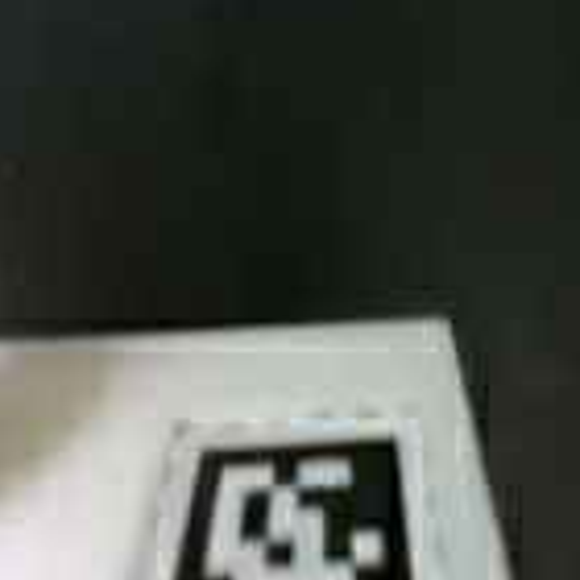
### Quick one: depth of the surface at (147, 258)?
133 millimetres

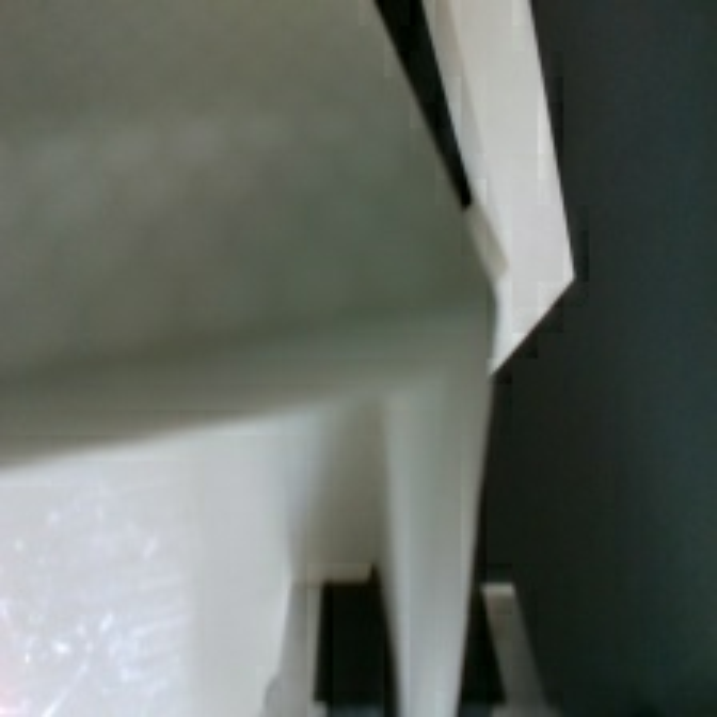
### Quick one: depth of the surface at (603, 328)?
230 millimetres

